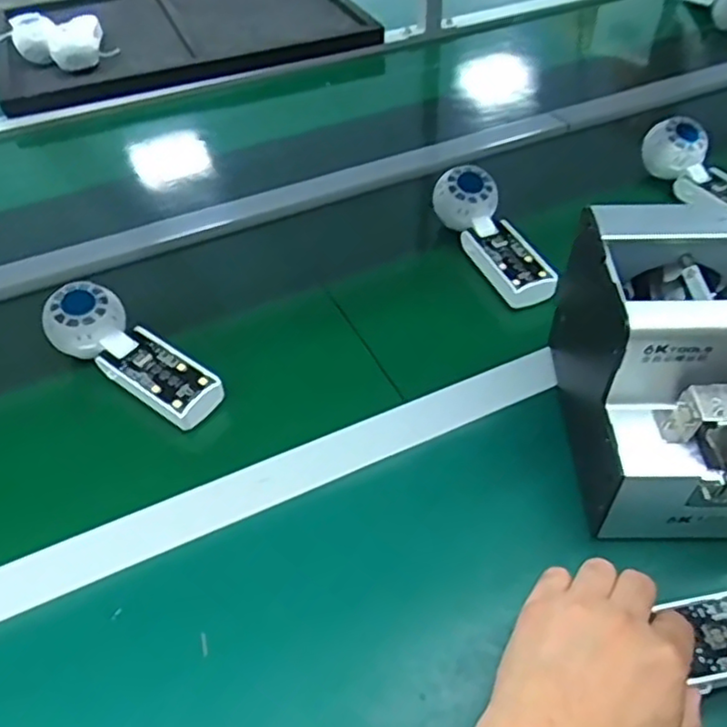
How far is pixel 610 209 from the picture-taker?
44.6 cm

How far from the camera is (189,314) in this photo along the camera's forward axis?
2.457 feet

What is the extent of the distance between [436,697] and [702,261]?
0.326m

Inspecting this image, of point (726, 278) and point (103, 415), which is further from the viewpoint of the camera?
point (103, 415)

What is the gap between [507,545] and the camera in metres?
0.450

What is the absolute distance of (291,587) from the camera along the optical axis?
417 millimetres

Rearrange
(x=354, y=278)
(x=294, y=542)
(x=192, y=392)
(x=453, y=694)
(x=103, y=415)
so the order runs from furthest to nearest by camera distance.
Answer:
1. (x=354, y=278)
2. (x=103, y=415)
3. (x=192, y=392)
4. (x=294, y=542)
5. (x=453, y=694)

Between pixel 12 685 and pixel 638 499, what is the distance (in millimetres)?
389

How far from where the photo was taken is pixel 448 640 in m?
0.402

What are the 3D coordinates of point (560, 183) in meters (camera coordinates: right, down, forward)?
(0.275, -0.252, 0.932)

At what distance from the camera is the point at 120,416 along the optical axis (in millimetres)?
582

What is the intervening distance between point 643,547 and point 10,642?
0.406 m

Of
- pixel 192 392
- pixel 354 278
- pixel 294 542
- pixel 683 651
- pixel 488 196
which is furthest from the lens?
pixel 354 278

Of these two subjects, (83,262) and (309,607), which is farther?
(83,262)

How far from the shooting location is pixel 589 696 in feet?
0.994

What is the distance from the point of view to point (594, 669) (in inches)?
12.11

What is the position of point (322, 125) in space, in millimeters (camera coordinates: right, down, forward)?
(-66, -380, 1073)

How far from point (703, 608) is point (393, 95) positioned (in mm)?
869

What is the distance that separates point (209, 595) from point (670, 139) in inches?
25.42

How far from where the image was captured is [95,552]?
45.5cm

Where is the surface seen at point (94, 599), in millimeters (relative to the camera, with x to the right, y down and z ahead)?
(-169, 149, 421)

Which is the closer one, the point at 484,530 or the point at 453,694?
the point at 453,694

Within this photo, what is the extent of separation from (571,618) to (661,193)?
0.572 meters
